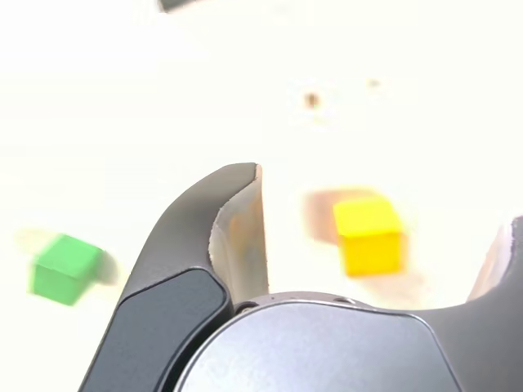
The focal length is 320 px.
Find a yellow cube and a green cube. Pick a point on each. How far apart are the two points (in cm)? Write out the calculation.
Yellow cube: at (368, 234), depth ≈ 21.8 cm
Green cube: at (64, 267), depth ≈ 26.1 cm
Gap across the image ≈ 23.8 cm
Depth gap = 26.1 − 21.8 = 4.3 cm
Total distance = √(gap across the image² + depth gap²) = √(23.8² + 4.3²) = 24.2 cm
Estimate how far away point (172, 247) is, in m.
0.079
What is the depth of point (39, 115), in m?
0.236
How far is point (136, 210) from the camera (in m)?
0.269
